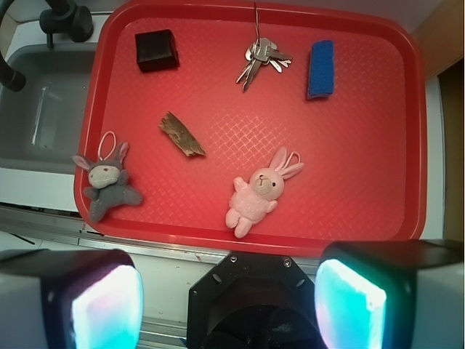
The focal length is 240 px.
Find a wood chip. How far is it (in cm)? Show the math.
Location: (170, 125)
Edge pixels: (163, 117), (198, 154)
Apparent size = √((198 − 163)² + (154 − 117)²) = 51 px
Physical size ≈ 6.1 cm
Distance from the camera = focal length × physical size ÷ apparent size = 240 × 6.1 ÷ 51 = 28.7 cm
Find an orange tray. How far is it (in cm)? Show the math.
Location: (359, 138)
Edge pixels: (85, 113), (425, 142)
Apparent size = √((425 − 85)² + (142 − 113)²) = 341 px
Physical size ≈ 41.1 cm
Distance from the camera = focal length × physical size ÷ apparent size = 240 × 41.1 ÷ 341 = 28.9 cm
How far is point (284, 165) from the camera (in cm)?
27.0
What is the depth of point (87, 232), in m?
0.287
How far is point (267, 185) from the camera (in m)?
0.248
